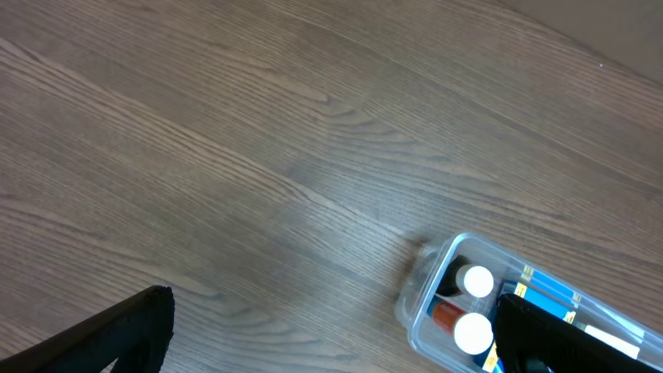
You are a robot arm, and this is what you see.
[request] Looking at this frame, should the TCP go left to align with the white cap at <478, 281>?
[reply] nope
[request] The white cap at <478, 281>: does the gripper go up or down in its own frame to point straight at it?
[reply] down
